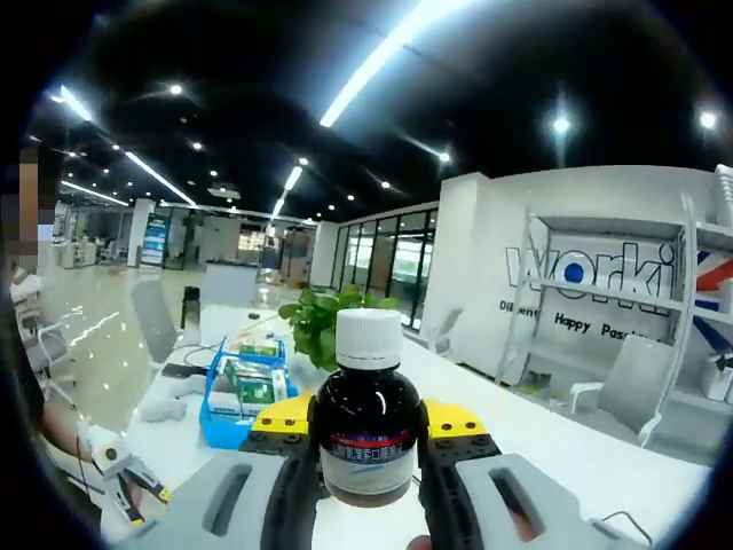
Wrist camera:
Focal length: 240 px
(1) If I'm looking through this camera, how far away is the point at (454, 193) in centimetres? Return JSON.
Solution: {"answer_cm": 305}
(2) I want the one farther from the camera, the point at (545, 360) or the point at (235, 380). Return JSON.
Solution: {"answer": "point at (545, 360)"}
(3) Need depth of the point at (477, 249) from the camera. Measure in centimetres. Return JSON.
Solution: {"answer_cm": 280}
